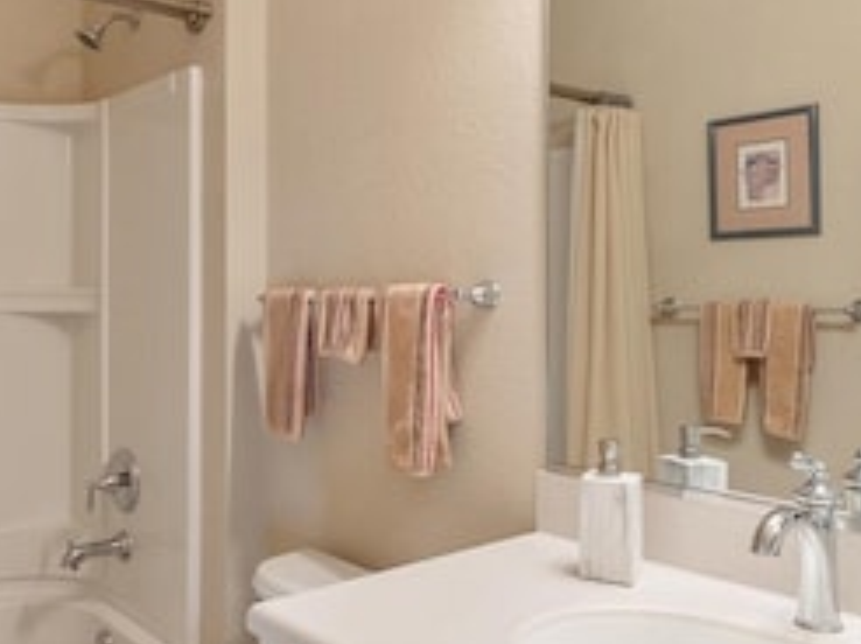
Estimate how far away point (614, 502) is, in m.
1.111
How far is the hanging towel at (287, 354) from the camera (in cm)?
178.0
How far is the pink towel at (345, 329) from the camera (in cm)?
164.7
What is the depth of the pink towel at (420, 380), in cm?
148.4
